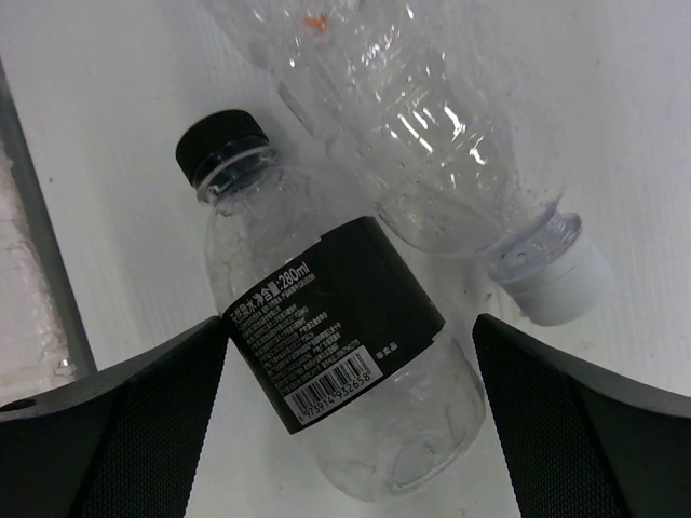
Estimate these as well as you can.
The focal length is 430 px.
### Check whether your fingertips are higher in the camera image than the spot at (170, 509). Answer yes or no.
yes

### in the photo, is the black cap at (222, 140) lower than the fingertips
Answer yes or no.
no

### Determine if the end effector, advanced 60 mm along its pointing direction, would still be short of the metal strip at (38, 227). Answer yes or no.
no

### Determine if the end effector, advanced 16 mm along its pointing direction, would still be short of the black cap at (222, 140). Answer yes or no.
yes

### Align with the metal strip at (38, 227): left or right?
left

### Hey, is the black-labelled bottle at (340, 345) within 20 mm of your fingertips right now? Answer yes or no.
no

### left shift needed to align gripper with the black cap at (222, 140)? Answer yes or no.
yes

